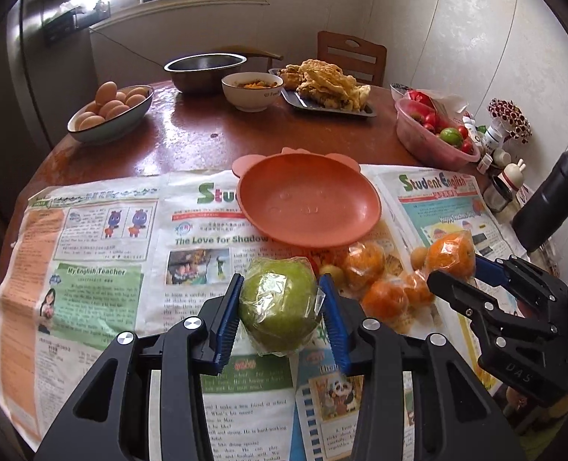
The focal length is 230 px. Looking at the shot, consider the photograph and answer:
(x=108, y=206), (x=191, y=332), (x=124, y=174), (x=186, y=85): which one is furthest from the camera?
(x=186, y=85)

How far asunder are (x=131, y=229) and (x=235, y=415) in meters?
0.202

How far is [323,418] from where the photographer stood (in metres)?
0.133

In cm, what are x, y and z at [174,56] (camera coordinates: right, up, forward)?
(-53.1, 85.0, 79.2)

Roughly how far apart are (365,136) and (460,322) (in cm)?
34.1

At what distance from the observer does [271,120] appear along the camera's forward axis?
0.365m

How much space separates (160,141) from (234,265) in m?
0.244

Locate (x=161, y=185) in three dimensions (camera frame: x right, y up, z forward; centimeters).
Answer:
(-14.4, 5.3, 24.0)

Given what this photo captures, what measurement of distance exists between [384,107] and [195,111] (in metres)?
0.458

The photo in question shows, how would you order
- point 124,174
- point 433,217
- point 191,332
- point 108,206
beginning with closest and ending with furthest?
point 191,332, point 108,206, point 124,174, point 433,217

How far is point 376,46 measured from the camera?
0.847m

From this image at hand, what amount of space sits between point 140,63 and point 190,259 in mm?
1164

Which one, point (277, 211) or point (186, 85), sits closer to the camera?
point (277, 211)

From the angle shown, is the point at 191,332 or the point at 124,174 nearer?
the point at 191,332

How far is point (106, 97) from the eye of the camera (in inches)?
10.74

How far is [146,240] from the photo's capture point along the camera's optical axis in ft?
0.661

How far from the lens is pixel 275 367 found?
0.155 meters

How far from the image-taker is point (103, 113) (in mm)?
269

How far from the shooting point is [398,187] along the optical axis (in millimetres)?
300

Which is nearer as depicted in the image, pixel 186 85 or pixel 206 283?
pixel 206 283

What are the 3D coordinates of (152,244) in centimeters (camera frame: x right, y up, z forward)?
(-12.8, -1.4, 20.0)

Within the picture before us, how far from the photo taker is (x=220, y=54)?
437 millimetres

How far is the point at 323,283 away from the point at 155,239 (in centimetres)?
17.5
